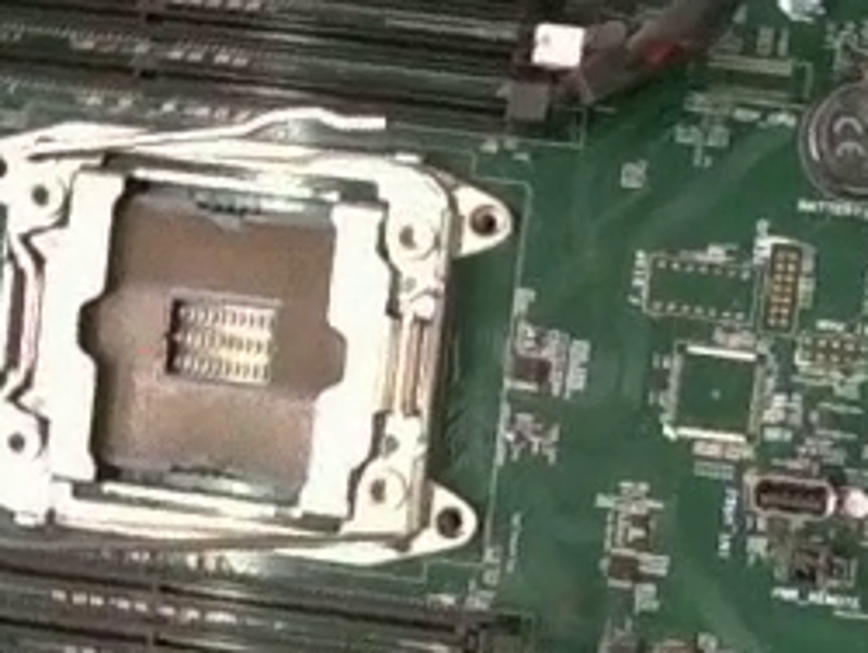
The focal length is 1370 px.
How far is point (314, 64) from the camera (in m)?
0.25
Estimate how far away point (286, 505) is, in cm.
25.5
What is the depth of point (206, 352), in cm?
25.6
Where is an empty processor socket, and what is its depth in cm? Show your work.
Position in the image: (213, 328)
Edges: (0, 303), (438, 354)
Span in pixels = √((438 - 0)² + (354 - 303)²) = 441 px
Real span ≈ 8.4 cm
Depth = focal length · real span / span in pixels = 1370 · 8.4 / 441 = 26.1 cm
